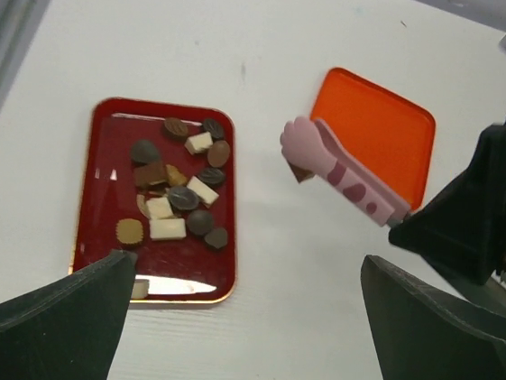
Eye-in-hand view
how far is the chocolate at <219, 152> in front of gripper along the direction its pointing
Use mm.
The chocolate at <219, 152> is 274 millimeters ahead.
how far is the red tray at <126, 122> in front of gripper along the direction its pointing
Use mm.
The red tray at <126, 122> is 300 millimeters ahead.
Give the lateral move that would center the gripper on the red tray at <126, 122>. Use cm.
15.9 centimeters left, more or less.
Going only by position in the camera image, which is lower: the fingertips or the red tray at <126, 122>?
In the camera image, the fingertips appear lower than the red tray at <126, 122>.
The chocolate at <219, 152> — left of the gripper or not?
yep
